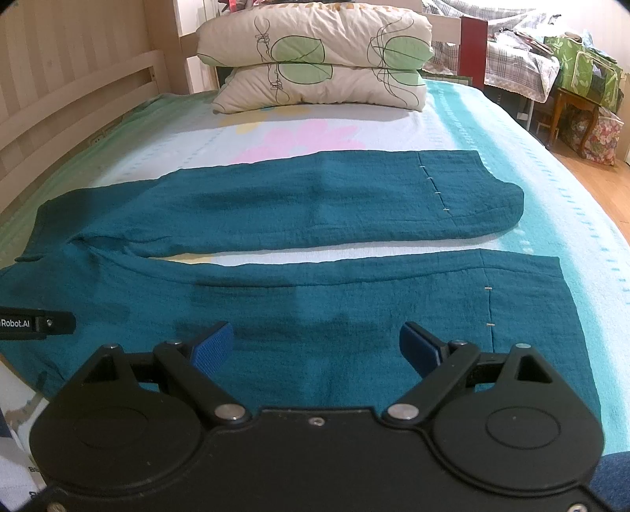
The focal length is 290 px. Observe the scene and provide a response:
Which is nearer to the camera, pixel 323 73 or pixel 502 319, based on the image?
pixel 502 319

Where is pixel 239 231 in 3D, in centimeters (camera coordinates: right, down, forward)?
(-9.4, -3.5, 34.0)

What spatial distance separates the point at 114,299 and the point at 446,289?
35.3cm

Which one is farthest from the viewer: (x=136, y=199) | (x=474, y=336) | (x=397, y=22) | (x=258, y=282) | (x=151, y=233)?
(x=397, y=22)

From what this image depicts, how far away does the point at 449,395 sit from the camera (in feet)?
0.208

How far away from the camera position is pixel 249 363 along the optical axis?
0.229 metres

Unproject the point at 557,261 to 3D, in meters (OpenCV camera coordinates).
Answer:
(0.284, 0.001, 0.262)

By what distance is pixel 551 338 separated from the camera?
203 mm

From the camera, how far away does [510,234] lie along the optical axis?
0.308 m

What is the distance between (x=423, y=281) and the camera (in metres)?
0.269

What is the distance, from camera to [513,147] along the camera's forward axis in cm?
49.1

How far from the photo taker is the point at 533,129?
1.347 meters

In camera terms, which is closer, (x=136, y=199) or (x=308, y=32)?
(x=136, y=199)

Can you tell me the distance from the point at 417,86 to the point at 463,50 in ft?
1.793

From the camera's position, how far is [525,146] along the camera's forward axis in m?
0.504

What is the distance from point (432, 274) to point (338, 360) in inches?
4.95

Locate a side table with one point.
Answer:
(578, 100)

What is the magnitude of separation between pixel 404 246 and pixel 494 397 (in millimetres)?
262
